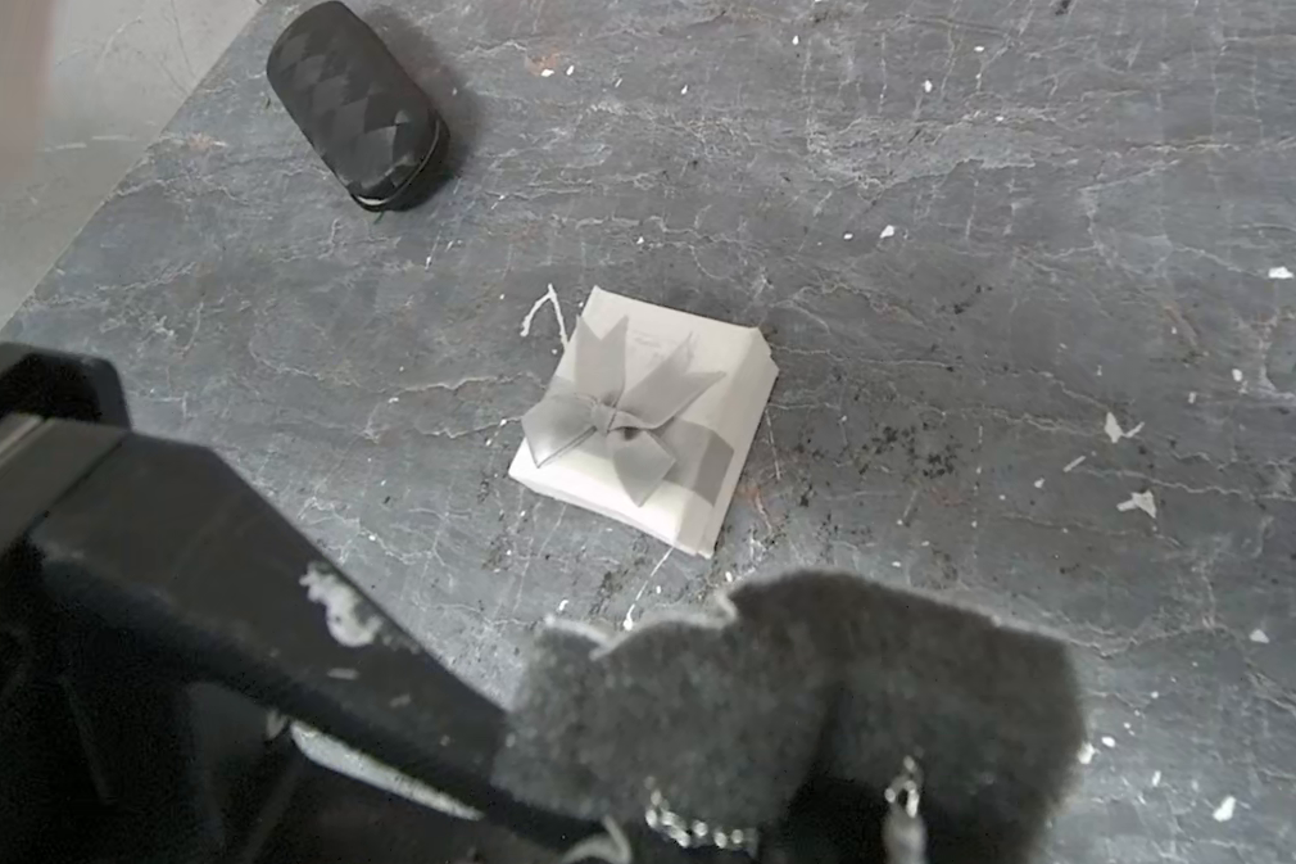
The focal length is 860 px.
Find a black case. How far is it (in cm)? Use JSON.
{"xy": [357, 107], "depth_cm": 42.5}
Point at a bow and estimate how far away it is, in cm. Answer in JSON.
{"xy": [597, 412], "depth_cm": 30.2}
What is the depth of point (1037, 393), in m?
0.299
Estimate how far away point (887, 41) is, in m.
0.386
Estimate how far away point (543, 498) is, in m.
0.342
